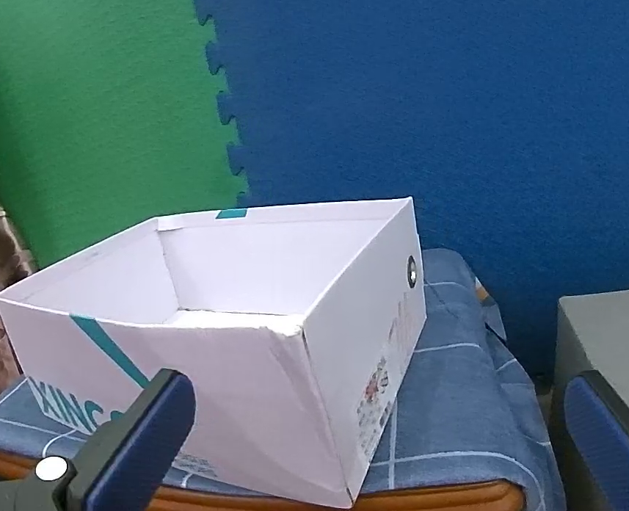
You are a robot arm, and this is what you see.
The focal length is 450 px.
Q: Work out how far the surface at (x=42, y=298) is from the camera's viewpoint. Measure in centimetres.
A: 34 cm
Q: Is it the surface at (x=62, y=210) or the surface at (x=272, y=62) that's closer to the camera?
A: the surface at (x=272, y=62)
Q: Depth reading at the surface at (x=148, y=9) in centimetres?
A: 55 cm
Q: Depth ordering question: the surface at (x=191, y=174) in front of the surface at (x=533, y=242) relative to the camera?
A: no
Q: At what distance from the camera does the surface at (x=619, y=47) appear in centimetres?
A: 40 cm
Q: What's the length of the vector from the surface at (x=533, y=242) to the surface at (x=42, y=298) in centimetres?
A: 56 cm
